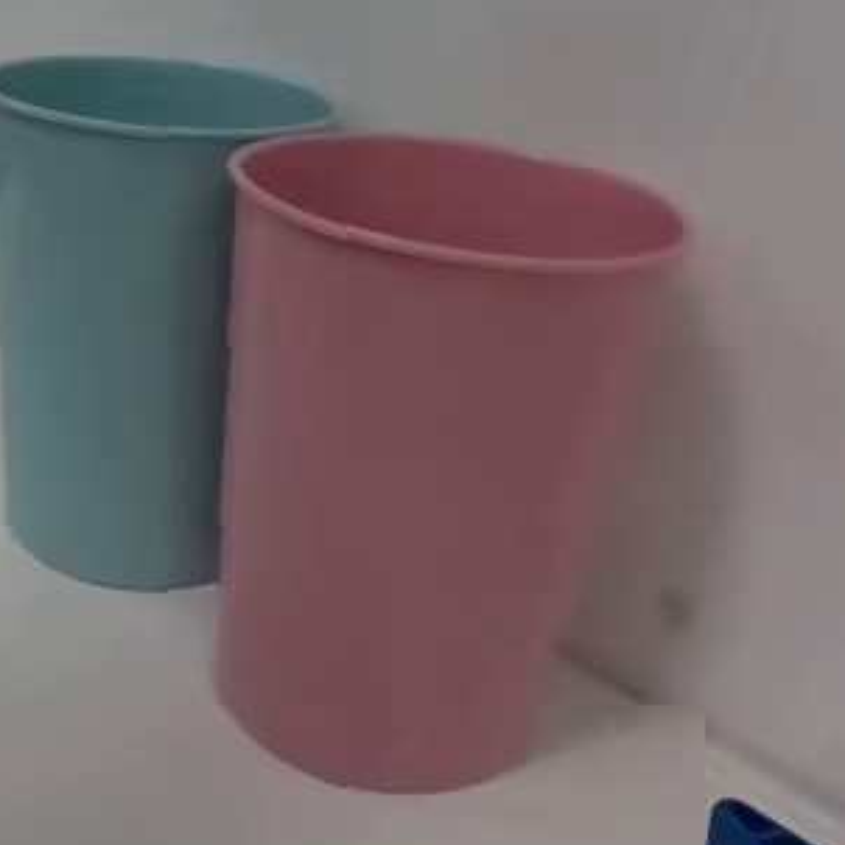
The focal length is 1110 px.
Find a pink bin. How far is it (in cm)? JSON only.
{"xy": [432, 468], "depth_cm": 36.8}
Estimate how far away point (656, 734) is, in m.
0.49
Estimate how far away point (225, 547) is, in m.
0.46
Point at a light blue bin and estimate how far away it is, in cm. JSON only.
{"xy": [121, 328], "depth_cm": 47.2}
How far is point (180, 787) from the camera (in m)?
0.43
